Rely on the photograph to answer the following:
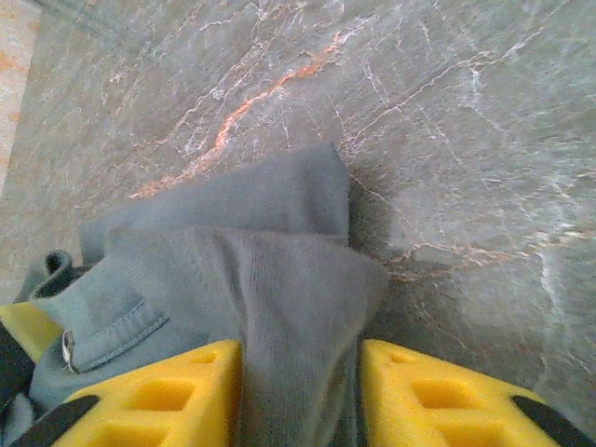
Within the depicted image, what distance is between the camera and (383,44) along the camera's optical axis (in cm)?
14.2

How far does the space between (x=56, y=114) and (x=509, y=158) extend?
438 mm

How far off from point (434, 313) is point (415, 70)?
0.086 meters

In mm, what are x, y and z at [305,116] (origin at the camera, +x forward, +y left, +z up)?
(162, -2, 46)

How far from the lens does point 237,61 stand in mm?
199

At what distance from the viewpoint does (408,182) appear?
0.416ft

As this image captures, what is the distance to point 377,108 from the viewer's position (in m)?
0.139

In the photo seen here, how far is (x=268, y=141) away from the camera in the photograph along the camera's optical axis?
0.571 ft

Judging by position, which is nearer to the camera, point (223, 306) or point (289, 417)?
point (289, 417)

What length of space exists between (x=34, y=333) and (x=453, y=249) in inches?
7.66

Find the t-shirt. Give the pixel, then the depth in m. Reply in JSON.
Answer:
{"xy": [289, 307], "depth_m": 0.089}

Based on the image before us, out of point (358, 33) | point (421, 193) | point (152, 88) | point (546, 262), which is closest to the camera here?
point (546, 262)

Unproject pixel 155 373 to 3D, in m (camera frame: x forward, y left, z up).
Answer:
(0.072, 0.029, -0.031)

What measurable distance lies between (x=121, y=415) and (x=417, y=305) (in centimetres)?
9.0

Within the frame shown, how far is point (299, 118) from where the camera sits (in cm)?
16.4

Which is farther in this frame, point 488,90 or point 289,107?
point 289,107

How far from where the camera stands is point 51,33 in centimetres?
44.6

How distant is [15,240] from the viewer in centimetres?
40.7
